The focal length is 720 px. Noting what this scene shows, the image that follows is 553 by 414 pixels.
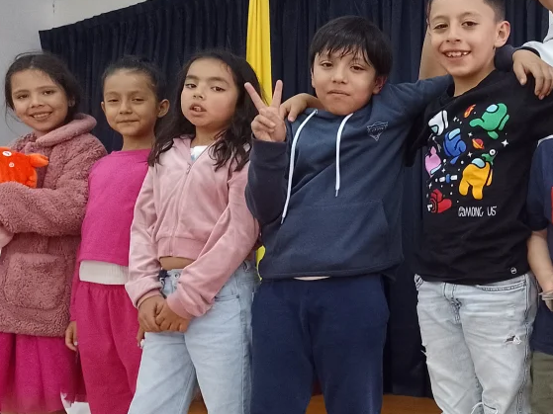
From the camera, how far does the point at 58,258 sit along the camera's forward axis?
6.25 ft

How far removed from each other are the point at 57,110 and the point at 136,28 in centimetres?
316

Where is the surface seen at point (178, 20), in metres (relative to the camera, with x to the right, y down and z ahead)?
(-0.64, -1.23, 4.74)

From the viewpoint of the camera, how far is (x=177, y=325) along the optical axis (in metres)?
1.58

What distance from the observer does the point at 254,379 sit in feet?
4.86

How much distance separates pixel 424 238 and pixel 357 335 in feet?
0.80

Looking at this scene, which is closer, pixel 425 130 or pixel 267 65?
pixel 425 130

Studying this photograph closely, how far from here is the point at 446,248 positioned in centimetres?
140

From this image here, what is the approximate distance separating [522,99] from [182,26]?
3.66 meters

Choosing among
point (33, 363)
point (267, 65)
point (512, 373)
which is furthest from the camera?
point (267, 65)

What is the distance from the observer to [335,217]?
1452 millimetres

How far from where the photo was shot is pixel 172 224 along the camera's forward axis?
164 cm

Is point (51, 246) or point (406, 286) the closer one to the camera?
point (51, 246)

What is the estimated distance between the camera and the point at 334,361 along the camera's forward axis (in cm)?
142

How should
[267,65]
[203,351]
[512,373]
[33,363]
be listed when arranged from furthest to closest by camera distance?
1. [267,65]
2. [33,363]
3. [203,351]
4. [512,373]

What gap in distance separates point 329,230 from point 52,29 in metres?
4.46

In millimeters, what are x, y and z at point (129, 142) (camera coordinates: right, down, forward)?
(-392, -172, 1938)

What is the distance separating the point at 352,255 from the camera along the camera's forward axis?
4.67 ft

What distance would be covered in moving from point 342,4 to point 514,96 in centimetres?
277

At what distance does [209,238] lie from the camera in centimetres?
159

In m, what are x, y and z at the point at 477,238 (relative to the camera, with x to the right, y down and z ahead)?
(0.38, 0.06, 1.37)

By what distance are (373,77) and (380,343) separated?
56 cm
